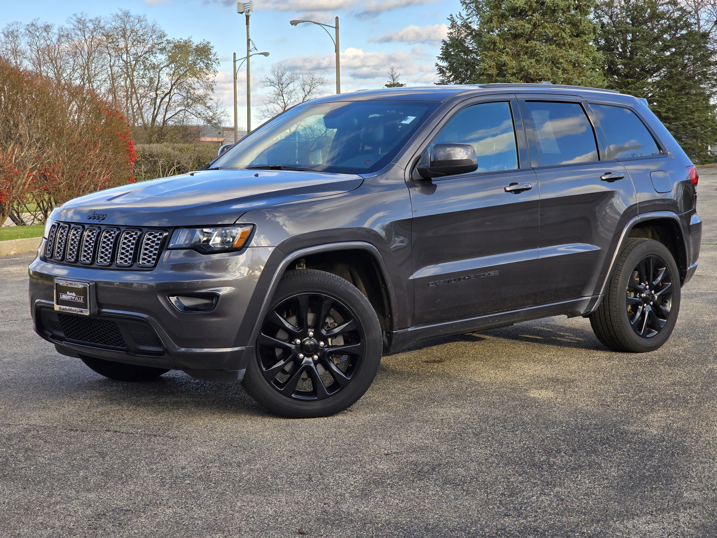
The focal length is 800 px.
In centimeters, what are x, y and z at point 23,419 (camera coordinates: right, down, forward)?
(-183, 82, 436)

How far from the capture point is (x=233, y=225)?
396 cm

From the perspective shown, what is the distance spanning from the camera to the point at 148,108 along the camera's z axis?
171ft

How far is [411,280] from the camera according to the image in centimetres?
453

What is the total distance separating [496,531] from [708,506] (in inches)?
35.8

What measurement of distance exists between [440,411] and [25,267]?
8315 millimetres

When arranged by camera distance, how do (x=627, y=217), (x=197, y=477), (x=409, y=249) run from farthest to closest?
(x=627, y=217) → (x=409, y=249) → (x=197, y=477)

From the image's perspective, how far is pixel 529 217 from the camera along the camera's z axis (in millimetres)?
5055

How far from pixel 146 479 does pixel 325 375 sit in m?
1.34

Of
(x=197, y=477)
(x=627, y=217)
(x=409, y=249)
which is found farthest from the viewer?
(x=627, y=217)

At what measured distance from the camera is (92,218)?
4250 mm

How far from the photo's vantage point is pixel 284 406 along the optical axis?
4.25m

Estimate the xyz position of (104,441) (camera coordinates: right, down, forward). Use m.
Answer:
(-1.27, 0.86, 3.99)

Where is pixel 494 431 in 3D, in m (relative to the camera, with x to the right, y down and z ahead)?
(0.70, 0.84, 4.13)

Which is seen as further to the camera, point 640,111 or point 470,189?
point 640,111

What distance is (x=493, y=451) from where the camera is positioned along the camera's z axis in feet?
12.6

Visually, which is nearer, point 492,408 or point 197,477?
point 197,477

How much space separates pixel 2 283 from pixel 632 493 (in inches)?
325

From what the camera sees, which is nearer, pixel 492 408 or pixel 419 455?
pixel 419 455

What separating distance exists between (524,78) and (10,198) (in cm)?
3672

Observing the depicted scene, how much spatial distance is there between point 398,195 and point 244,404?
59.4 inches

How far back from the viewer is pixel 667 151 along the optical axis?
6.14m

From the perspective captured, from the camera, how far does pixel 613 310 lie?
5.69m
